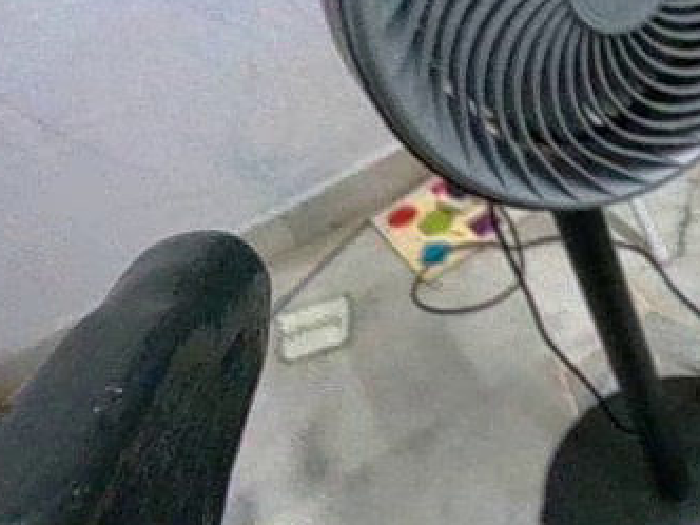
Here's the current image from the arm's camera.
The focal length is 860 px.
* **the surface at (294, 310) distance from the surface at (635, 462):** 56.3 centimeters
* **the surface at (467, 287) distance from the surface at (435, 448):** 24.5 centimeters
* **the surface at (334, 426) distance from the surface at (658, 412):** 47.0 centimeters
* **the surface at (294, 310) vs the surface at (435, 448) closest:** the surface at (435, 448)
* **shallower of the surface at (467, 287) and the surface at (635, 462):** the surface at (635, 462)
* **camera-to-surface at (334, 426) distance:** 110.7 centimeters
